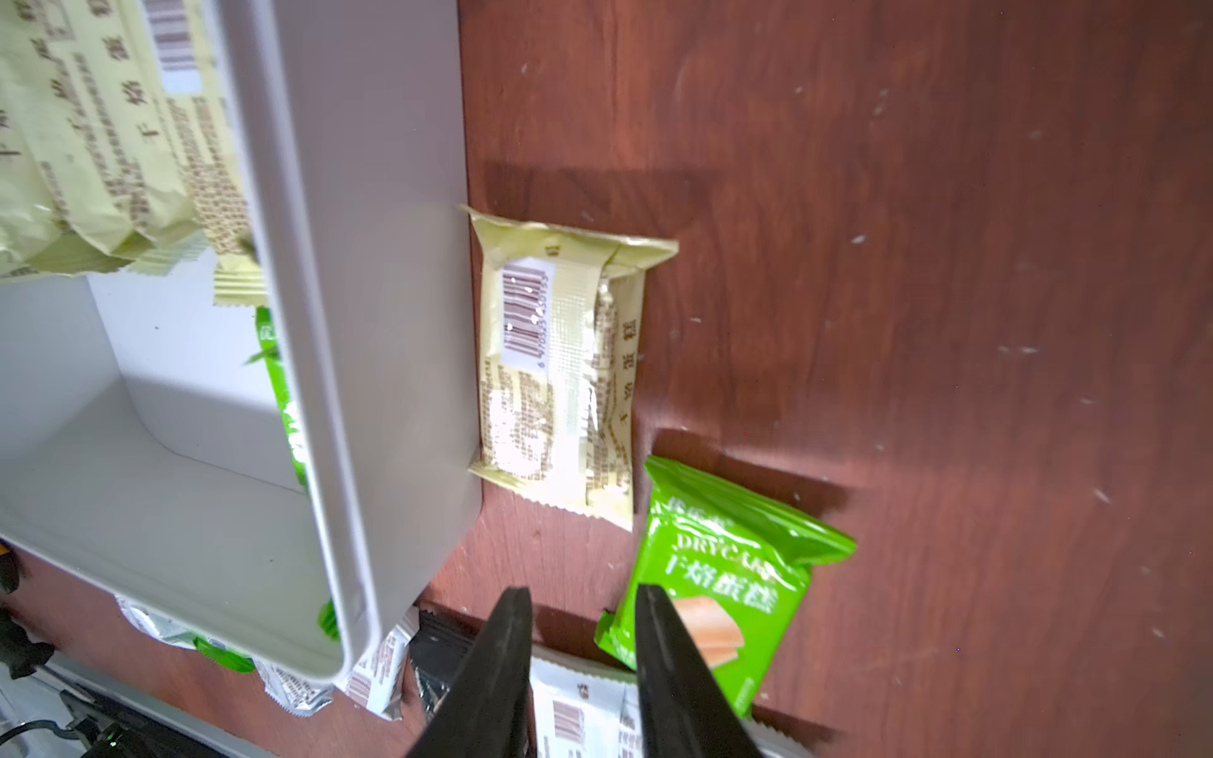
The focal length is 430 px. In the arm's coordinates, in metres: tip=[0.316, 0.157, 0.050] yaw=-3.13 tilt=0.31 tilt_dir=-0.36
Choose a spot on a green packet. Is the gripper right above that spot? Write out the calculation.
Green packet: at (722, 571)
Going straight down, the gripper lands at: (624, 525)
Error right in the image ≈ 0.028 m
Error up in the image ≈ -0.004 m
Image right, in the arm's axes = (cos(yaw), sin(yaw)) = (cos(-3.13), sin(-3.13)) = (-1.000, -0.012)
Image up, in the arm's axes = (-sin(yaw), cos(yaw)) = (0.012, -1.000)
Move = error right × image right + error up × image up = 0.028 × (-1.000, -0.012) + (-0.004) × (0.012, -1.000) = (-0.028, 0.004) m
Goal = tip + move = (0.316, 0.157) + (-0.028, 0.004) = (0.288, 0.161) m
Distance to move = √((-0.028)² + 0.004²) = 0.028 m
Lined up (within 0.02 m)? 0.028 ≥ 0.02, so no
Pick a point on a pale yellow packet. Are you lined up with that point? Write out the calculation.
Pale yellow packet: at (559, 374)
Going straight down, the gripper lands at: (624, 525)
Error right in the image ≈ -0.017 m
Error up in the image ≈ 0.043 m
Image right, in the arm's axes = (cos(yaw), sin(yaw)) = (cos(-3.13), sin(-3.13)) = (-1.000, -0.012)
Image up, in the arm's axes = (-sin(yaw), cos(yaw)) = (0.012, -1.000)
Move = error right × image right + error up × image up = -0.017 × (-1.000, -0.012) + 0.043 × (0.012, -1.000) = (0.018, -0.043) m
Goal = tip + move = (0.316, 0.157) + (0.018, -0.043) = (0.334, 0.114) m
Distance to move = √(0.018² + (-0.043)²) = 0.047 m
Lined up (within 0.02 m)? 0.047 ≥ 0.02, so no
